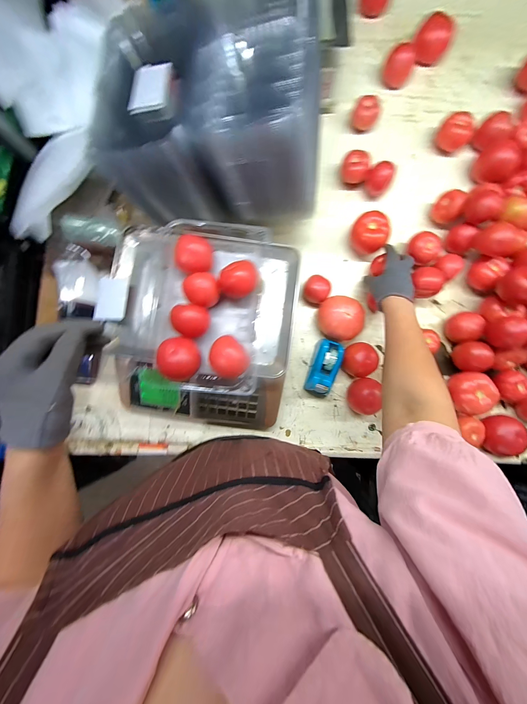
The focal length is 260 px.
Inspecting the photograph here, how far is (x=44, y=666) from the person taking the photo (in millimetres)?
143

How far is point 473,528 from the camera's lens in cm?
17.6

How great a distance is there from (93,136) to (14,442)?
45.8cm

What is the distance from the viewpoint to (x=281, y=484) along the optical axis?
222mm

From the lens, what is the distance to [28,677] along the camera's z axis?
140 mm

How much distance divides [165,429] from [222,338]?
283mm

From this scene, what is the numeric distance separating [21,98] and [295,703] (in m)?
0.852

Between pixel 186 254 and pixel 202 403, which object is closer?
pixel 186 254

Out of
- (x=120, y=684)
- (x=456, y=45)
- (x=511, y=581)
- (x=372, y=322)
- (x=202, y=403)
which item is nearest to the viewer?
(x=120, y=684)

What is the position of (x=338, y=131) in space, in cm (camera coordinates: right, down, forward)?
(17.9, -52.4, 61.2)

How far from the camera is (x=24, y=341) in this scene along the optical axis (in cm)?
23.1

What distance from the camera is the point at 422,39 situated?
615 mm

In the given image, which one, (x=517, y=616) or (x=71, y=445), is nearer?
(x=517, y=616)

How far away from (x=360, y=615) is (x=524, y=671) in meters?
0.069

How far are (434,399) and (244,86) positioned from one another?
1.893 feet

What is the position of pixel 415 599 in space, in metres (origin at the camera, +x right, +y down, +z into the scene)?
(0.087, 0.141, 0.147)

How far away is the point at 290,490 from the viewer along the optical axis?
8.49 inches

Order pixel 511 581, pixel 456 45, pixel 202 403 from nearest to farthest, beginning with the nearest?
1. pixel 511 581
2. pixel 202 403
3. pixel 456 45

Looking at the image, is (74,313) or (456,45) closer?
(74,313)

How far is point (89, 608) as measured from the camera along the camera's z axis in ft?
0.533

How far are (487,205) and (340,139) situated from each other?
356 millimetres

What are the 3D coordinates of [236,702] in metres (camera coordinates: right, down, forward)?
(-0.012, 0.154, 0.113)

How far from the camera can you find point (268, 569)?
0.171 meters
